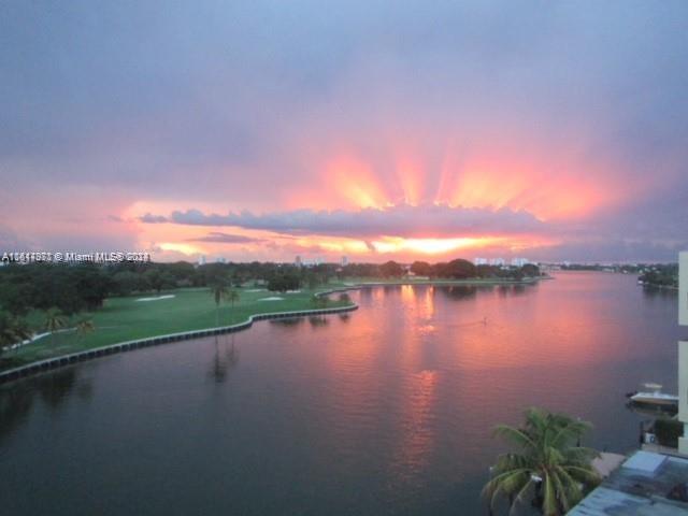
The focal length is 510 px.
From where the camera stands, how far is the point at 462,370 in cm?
4600

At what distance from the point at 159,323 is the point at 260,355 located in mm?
22395

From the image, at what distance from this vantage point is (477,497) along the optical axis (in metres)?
22.2

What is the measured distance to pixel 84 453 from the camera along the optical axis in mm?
27422

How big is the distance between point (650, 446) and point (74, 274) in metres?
76.4

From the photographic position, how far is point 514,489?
54.3ft

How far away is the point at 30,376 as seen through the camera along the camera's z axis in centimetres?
4397

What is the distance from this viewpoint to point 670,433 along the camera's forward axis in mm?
27297

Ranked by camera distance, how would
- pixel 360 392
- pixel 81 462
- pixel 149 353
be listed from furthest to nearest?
1. pixel 149 353
2. pixel 360 392
3. pixel 81 462

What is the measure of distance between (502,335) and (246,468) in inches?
1905

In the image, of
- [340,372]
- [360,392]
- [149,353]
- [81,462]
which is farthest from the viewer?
[149,353]

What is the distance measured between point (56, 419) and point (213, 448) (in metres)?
12.9

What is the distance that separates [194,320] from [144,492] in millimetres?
51716

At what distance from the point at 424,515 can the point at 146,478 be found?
13160 mm

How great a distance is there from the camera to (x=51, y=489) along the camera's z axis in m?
23.3

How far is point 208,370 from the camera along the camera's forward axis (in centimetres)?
4728

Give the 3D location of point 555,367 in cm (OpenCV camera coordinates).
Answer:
(1967, 1016, 4706)

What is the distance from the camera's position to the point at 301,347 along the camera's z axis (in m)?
58.6

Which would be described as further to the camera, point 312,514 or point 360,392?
point 360,392

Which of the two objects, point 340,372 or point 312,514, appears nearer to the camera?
point 312,514

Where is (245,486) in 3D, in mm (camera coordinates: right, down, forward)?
(-4561, 10591, 23438)

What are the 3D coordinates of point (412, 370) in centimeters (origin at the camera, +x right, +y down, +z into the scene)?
(625, 1028, 4628)

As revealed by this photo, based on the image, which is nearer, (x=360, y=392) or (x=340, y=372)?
(x=360, y=392)
